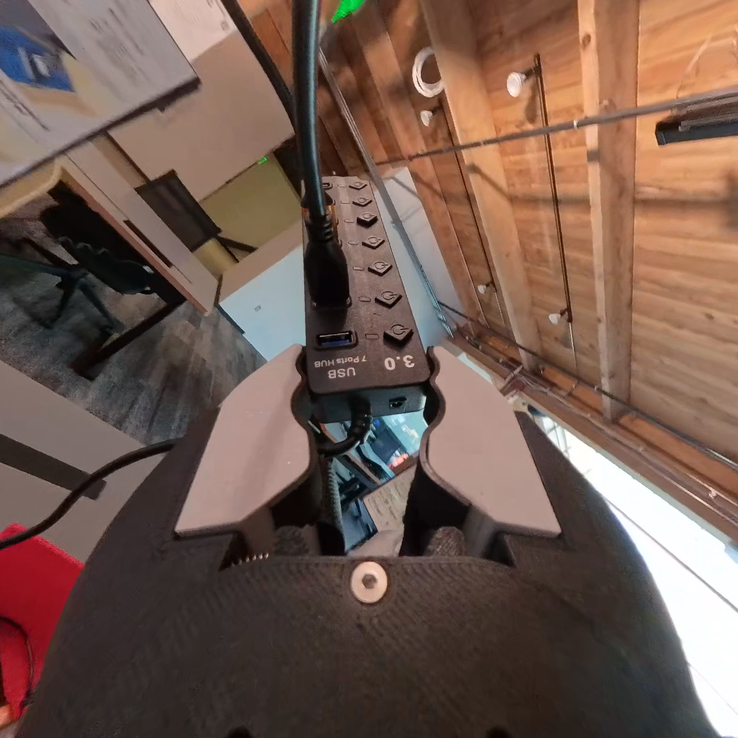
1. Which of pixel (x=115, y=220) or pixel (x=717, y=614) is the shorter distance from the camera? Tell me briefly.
Going with pixel (x=115, y=220).
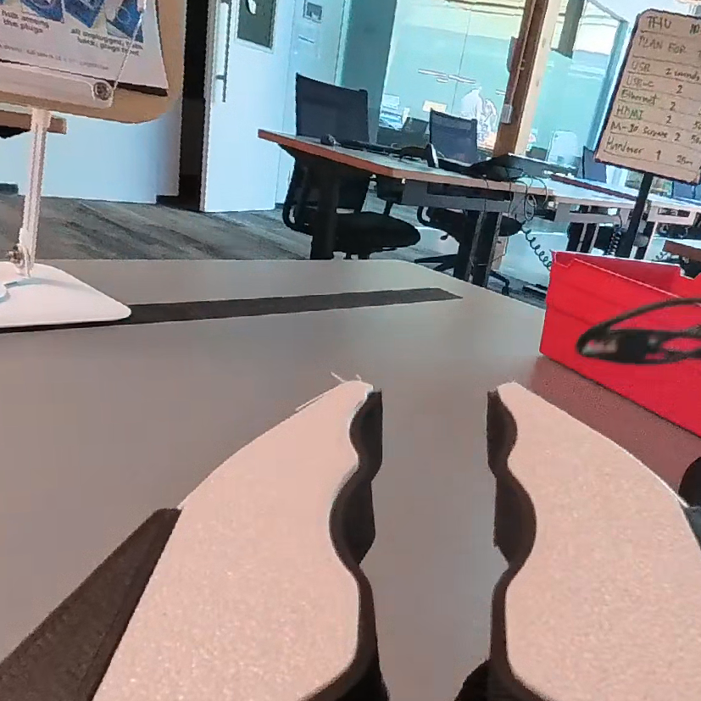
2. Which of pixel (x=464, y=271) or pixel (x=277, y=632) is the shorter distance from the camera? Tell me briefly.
Going with pixel (x=277, y=632).
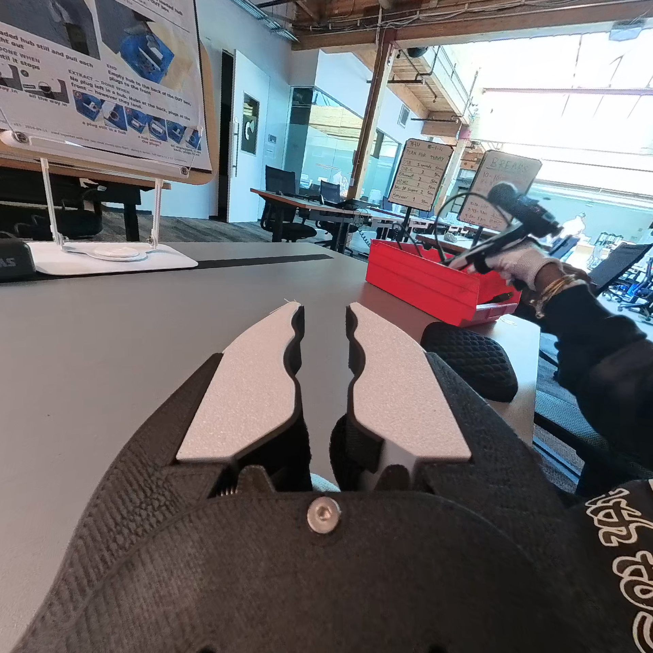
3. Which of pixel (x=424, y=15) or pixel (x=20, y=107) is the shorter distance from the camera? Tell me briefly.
Going with pixel (x=20, y=107).
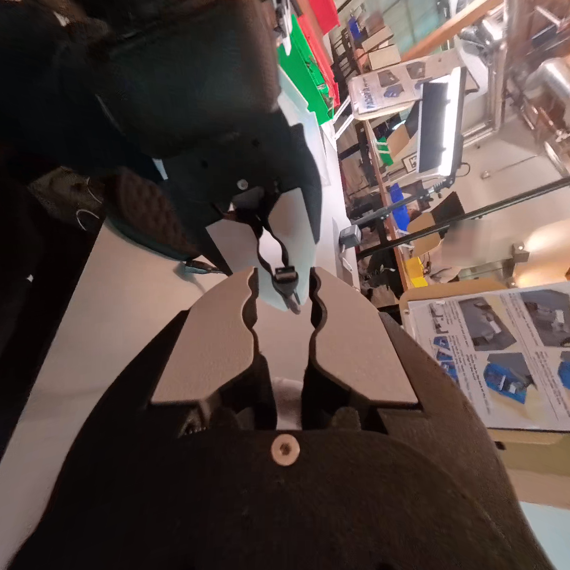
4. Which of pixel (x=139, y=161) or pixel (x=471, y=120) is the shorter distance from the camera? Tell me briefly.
Going with pixel (x=139, y=161).
